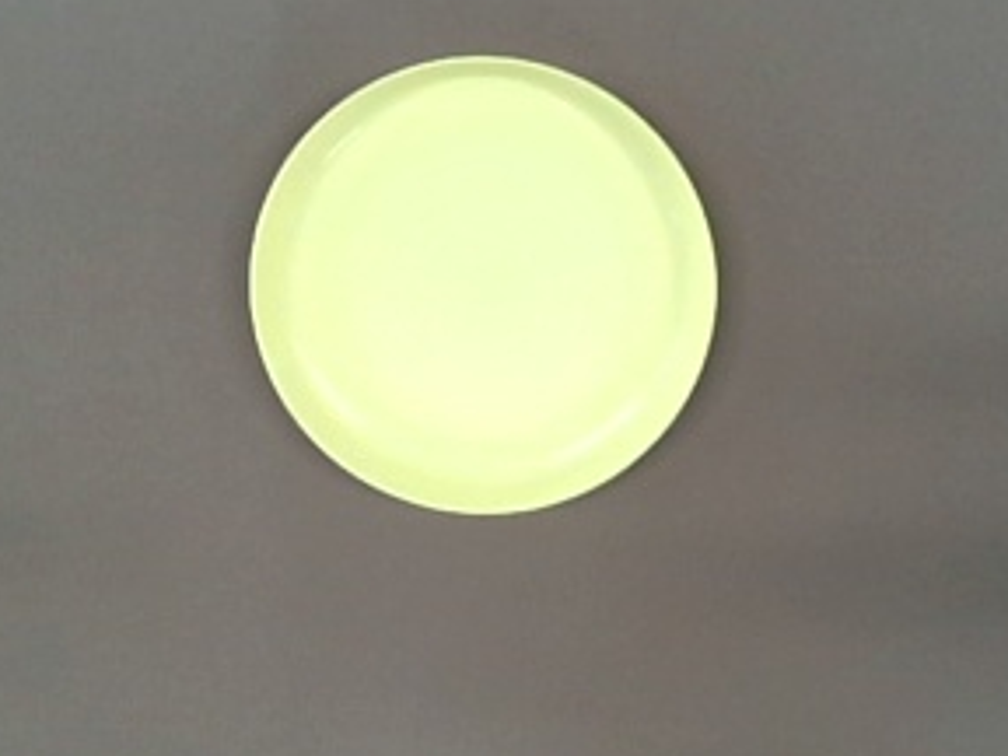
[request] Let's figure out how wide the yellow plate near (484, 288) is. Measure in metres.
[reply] Somewhere near 0.185 metres.
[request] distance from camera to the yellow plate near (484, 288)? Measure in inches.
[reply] Somewhere near 21.8 inches.
